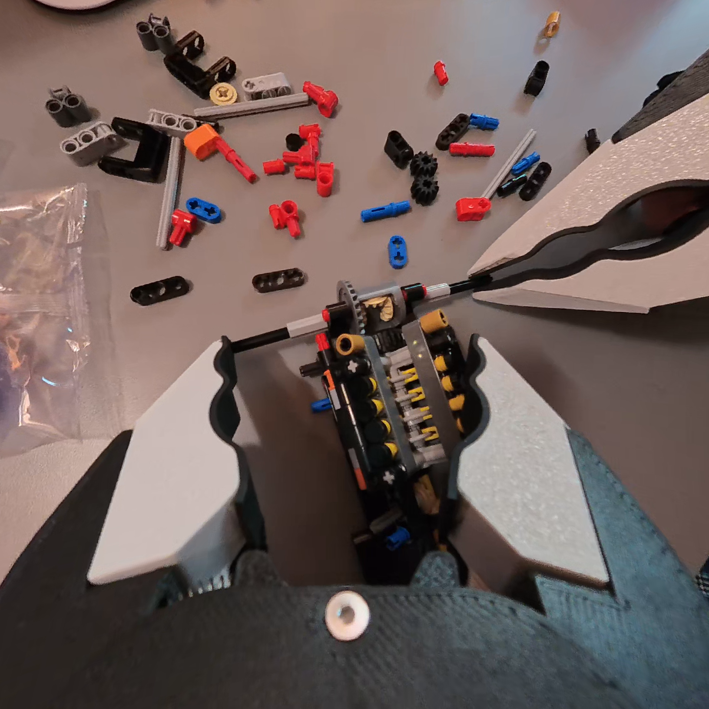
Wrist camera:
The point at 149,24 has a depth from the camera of 17.4 cm.
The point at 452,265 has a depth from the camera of 17.5 cm.
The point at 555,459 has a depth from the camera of 7.8 cm.
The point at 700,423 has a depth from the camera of 17.1 cm.
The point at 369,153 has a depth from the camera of 18.3 cm.
